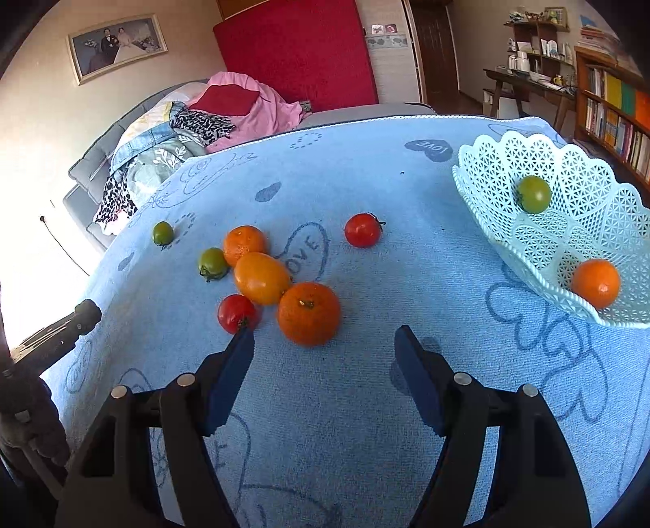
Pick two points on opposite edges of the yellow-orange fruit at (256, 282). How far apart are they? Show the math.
True span ≈ 3.3 cm
Endpoints: (246, 296), (275, 259)
Span in pixels = √((275 − 246)² + (296 − 259)²) = 47 px
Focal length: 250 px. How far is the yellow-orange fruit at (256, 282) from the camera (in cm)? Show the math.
Depth = focal length × true span ÷ span in pixels = 250 × 3.3 ÷ 47 = 17.6 cm
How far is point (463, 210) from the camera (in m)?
0.195
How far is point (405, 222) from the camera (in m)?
0.203
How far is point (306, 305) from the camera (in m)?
0.138
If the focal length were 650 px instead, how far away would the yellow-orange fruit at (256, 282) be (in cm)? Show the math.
Depth = focal length × true span ÷ span in pixels = 650 × 3.3 ÷ 47 = 45.6 cm
